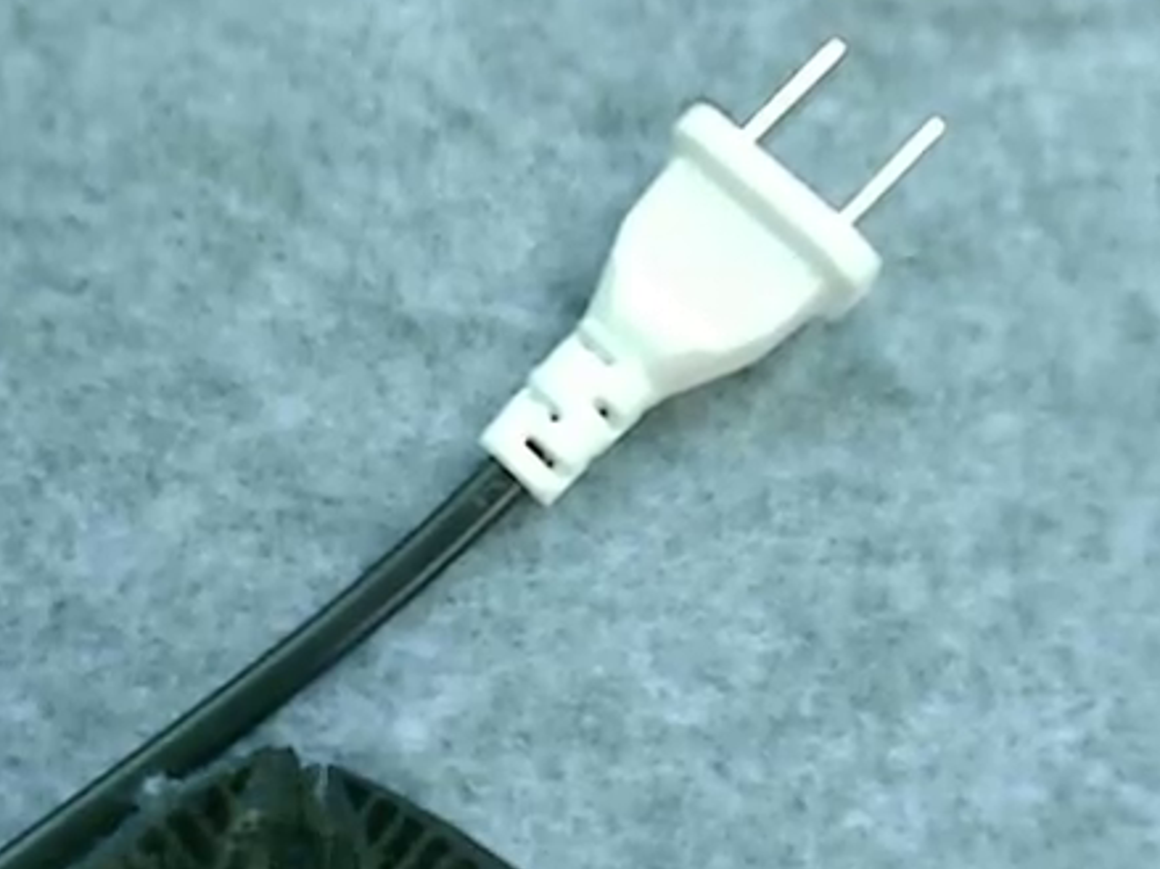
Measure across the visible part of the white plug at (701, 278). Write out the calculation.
Physical span ~ 2.0 cm
Endpoints: (620, 228), (791, 334)
Span in the image = sqrt((791 - 620)**2 + (334 - 228)**2) = 201 px
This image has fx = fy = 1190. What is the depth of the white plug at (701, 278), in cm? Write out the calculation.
Distance from the camera = focal length * physical span / span in the image = 1190 * 2.0 / 201 = 11.8 cm
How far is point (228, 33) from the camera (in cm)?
13.4
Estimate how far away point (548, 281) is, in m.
0.133
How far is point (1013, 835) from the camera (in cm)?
13.0
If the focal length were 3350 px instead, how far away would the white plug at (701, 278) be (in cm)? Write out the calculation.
Distance from the camera = focal length * physical span / span in the image = 3350 * 2.0 / 201 = 33.3 cm
